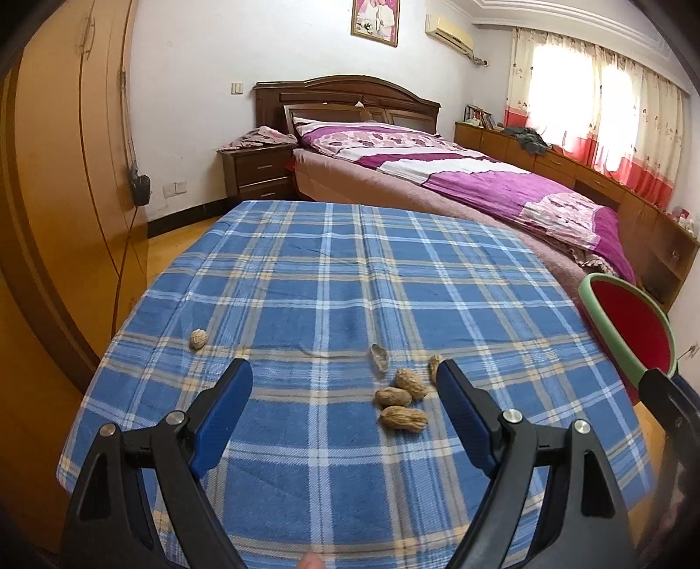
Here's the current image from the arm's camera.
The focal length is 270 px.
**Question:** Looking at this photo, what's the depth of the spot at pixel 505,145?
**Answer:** about 246.3 cm

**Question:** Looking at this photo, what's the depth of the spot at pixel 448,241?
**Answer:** about 40.8 cm

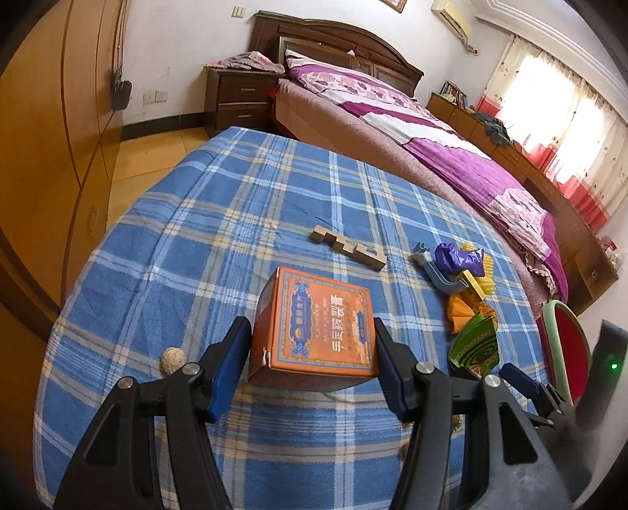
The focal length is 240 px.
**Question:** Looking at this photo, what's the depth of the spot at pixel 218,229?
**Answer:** about 20.2 cm

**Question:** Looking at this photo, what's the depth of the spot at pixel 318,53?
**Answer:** about 139.4 cm

